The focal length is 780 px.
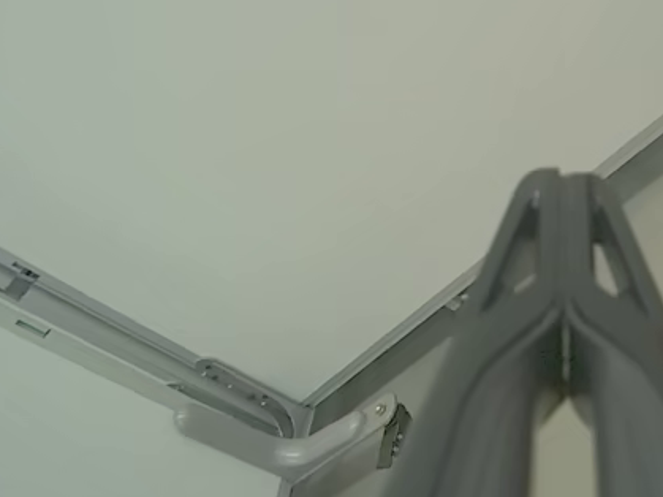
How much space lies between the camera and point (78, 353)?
1041mm

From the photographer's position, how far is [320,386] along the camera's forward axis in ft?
3.91

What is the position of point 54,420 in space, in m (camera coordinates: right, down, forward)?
(-0.292, 0.182, 0.988)

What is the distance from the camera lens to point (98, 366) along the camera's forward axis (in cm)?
104.7

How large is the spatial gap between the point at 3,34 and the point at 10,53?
2.1 cm

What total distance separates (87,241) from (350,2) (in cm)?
47.4

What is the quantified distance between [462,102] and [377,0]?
0.486 feet

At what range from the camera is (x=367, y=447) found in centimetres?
109.6

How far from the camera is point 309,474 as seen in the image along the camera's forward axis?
1098mm

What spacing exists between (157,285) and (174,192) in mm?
158

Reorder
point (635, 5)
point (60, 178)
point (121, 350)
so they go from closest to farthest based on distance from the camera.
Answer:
1. point (635, 5)
2. point (60, 178)
3. point (121, 350)

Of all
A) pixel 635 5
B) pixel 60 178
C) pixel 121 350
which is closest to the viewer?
pixel 635 5

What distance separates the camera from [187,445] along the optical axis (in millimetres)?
1066

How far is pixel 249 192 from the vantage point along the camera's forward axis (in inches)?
38.56

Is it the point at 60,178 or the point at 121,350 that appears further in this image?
the point at 121,350

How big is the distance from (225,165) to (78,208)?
0.20 m

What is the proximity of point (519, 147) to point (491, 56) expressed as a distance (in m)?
0.12

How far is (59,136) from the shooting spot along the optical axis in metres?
0.97

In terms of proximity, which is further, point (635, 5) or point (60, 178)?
point (60, 178)

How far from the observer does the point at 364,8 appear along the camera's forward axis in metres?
0.80

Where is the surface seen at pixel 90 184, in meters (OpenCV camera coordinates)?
(-0.274, -0.080, 1.009)

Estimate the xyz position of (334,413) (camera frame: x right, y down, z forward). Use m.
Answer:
(0.011, 0.242, 1.232)

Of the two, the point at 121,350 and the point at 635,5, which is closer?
the point at 635,5
